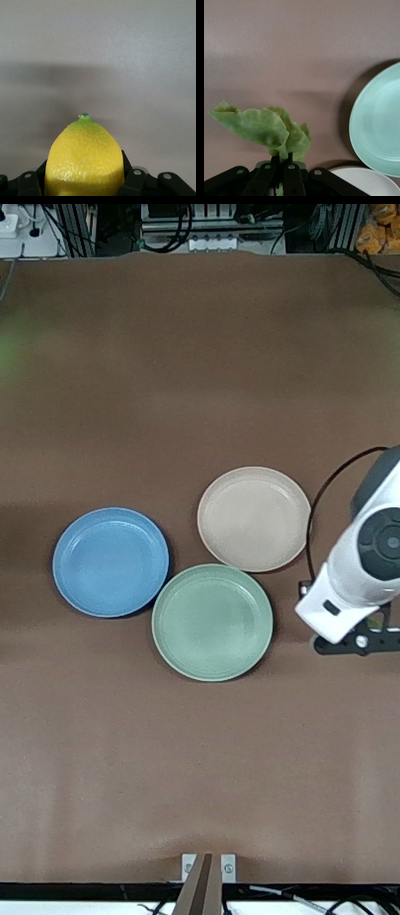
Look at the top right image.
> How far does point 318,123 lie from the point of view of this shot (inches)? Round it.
11 inches
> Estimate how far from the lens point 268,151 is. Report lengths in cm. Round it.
13 centimeters
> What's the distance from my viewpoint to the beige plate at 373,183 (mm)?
304 millimeters
